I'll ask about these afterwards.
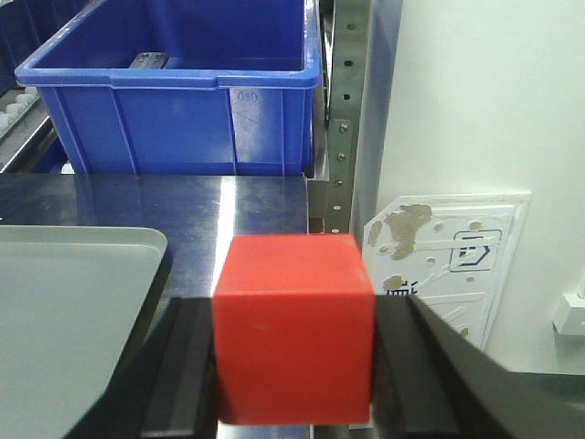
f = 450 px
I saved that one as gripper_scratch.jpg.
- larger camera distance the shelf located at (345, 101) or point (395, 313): shelf located at (345, 101)
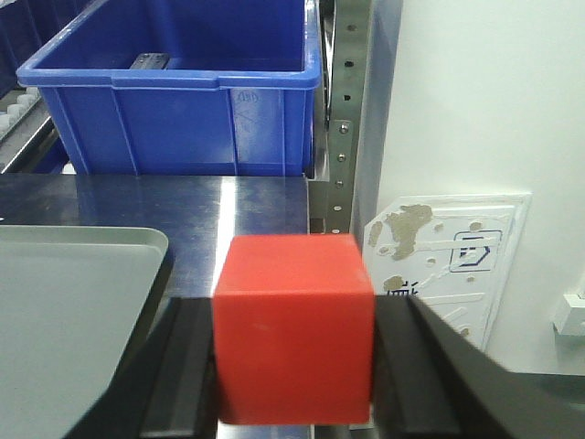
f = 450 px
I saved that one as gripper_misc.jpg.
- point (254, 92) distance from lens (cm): 52.5
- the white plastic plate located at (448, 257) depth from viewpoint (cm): 91.5
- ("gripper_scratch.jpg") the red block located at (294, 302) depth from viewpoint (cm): 9.0
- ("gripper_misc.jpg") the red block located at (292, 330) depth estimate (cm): 9.5
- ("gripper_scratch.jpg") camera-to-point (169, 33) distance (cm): 90.1
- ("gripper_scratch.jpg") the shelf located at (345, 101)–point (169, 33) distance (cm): 43.2
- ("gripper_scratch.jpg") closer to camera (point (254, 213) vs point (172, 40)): point (254, 213)
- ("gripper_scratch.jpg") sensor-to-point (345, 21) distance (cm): 62.0
